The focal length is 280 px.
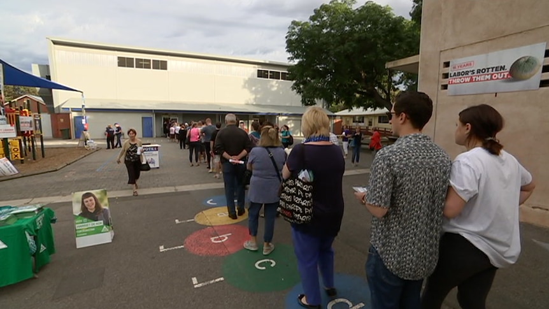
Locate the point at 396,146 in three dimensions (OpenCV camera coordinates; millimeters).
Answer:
(668, -42, 1516)

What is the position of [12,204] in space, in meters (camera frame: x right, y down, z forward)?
(-5.44, 1.03, 5.75)

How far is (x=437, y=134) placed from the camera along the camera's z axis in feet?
21.1

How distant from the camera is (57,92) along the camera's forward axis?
2450 cm

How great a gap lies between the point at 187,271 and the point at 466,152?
119 inches

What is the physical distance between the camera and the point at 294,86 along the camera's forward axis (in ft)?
66.5

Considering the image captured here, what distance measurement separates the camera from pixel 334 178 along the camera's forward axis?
2.30 meters

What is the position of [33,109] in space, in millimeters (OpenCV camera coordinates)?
(-25935, -4796, 29781)

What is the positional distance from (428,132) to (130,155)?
7.00m

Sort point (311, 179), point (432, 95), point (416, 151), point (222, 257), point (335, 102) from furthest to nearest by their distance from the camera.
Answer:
point (335, 102)
point (432, 95)
point (222, 257)
point (311, 179)
point (416, 151)

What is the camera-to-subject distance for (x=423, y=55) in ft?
21.9

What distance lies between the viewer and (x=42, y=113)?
96.4 feet

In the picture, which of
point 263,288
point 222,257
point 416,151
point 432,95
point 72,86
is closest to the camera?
point 416,151

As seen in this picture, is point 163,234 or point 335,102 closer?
point 163,234

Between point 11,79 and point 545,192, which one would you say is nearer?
point 545,192

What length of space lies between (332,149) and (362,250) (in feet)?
7.07

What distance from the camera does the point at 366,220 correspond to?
196 inches

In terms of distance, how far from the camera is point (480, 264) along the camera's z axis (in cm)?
155

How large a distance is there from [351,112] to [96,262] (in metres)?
43.2

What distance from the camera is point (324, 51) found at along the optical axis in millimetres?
16422

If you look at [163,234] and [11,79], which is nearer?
[163,234]

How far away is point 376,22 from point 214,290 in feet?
53.8

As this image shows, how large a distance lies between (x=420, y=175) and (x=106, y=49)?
30670 millimetres
